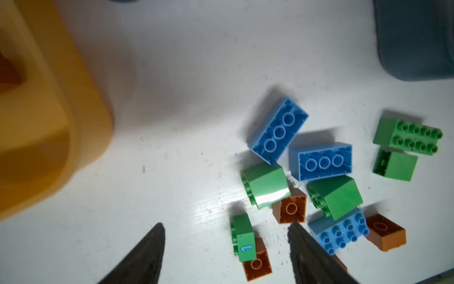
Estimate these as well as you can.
- Up or down in the image: which way must the light blue brick at (275, 135) move to reach the green lego at (264, 179)?
= down
- answer left or right: which way must the yellow tub at (55, 119) move to be horizontally centred in the image?
= right
- Which is it in the photo: is the green lego at (264, 179) to the left or to the right of the yellow tub at (55, 119)?
= right
